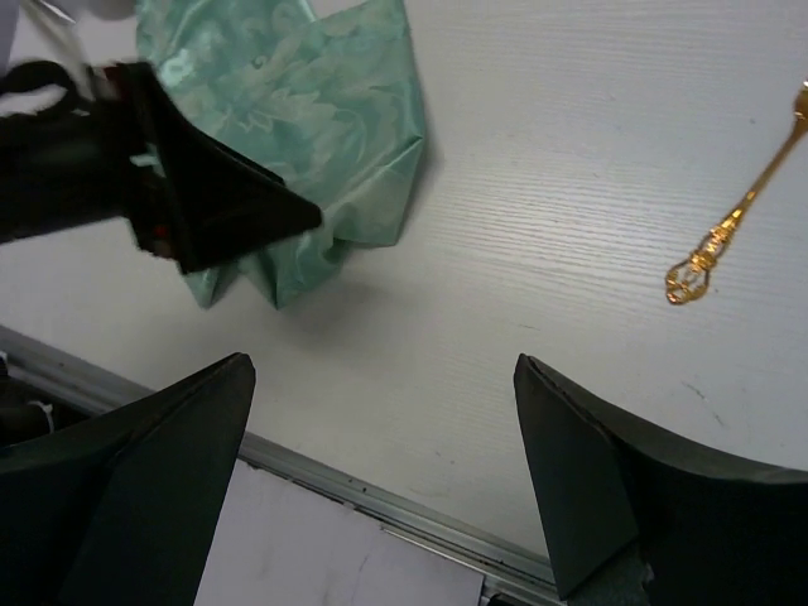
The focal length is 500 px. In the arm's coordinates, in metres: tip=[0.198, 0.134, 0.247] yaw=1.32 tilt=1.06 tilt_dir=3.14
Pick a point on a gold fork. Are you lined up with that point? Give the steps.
Gold fork: at (688, 278)
Spot straight below the gripper: (523, 369)
Offset right in the image ≈ 0.110 m
Offset up in the image ≈ 0.061 m
Image right, in the arm's axes = (cos(yaw), sin(yaw)) = (cos(1.32), sin(1.32)) = (0.248, 0.969)
Image up, in the arm's axes = (-sin(yaw), cos(yaw)) = (-0.969, 0.248)
Move = offset right × image right + offset up × image up = 0.110 × (0.248, 0.969) + 0.061 × (-0.969, 0.248) = (-0.032, 0.122) m
New position = tip + move = (0.198, 0.134) + (-0.032, 0.122) = (0.166, 0.256) m
Distance to move = √((-0.032)² + 0.122²) = 0.126 m
Lined up (within 0.02 m)? 0.126 ≥ 0.02, so no
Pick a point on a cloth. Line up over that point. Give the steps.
Cloth: at (312, 97)
Spot straight below the gripper: (523, 369)
Offset right in the image ≈ -0.184 m
Offset up in the image ≈ 0.246 m
Image right, in the arm's axes = (cos(yaw), sin(yaw)) = (cos(1.32), sin(1.32)) = (0.248, 0.969)
Image up, in the arm's axes = (-sin(yaw), cos(yaw)) = (-0.969, 0.248)
Move = offset right × image right + offset up × image up = -0.184 × (0.248, 0.969) + 0.246 × (-0.969, 0.248) = (-0.284, -0.117) m
New position = tip + move = (0.198, 0.134) + (-0.284, -0.117) = (-0.086, 0.017) m
Distance to move = √((-0.284)² + (-0.117)²) = 0.307 m
Lined up before the move (within 0.02 m)? 0.307 ≥ 0.02, so no
